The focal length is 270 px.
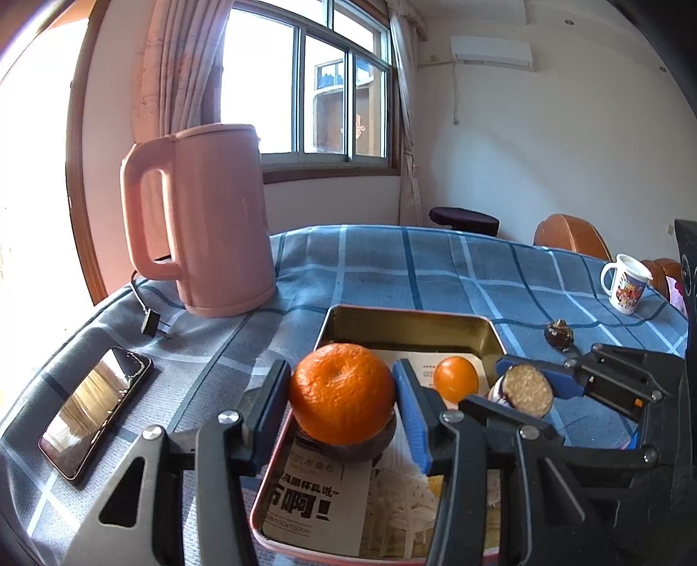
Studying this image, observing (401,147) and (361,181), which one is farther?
(401,147)

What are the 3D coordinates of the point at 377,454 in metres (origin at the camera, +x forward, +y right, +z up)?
(0.137, 0.022, -0.093)

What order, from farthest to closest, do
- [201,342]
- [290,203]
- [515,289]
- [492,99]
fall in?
[492,99] > [290,203] > [515,289] > [201,342]

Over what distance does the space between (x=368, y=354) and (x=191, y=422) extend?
149mm

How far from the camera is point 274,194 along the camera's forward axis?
1.198m

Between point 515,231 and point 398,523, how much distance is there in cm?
263.1

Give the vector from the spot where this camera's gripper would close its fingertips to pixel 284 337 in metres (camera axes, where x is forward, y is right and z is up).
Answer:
(0.138, -0.058, -0.006)

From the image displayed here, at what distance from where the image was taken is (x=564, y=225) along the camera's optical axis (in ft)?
3.530

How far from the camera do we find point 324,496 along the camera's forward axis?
4.93 inches

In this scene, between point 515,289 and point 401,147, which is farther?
point 401,147

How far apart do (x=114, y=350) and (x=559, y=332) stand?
0.512m

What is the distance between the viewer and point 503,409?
9.9 cm

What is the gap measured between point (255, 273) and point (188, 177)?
5.68 inches

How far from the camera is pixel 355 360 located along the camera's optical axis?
10.9cm

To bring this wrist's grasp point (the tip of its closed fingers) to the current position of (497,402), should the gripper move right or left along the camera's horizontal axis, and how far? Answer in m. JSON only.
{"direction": "right", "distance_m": 0.075}

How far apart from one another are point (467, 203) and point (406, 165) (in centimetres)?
69.3

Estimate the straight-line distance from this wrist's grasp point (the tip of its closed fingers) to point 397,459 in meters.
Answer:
0.084

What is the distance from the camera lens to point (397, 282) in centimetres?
37.0

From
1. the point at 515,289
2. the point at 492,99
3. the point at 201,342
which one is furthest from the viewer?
the point at 492,99

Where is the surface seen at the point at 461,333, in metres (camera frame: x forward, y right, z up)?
(0.231, 0.114, -0.033)

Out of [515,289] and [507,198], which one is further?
[507,198]

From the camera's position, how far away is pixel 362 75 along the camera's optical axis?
5.130 feet

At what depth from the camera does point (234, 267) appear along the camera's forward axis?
0.297 m

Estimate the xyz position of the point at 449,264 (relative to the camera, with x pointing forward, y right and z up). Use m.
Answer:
(0.393, 0.171, 0.053)

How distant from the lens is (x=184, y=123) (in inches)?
24.54

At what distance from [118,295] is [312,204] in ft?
4.194

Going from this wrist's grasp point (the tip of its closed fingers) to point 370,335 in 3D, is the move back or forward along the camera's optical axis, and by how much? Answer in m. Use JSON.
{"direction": "forward", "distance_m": 0.121}
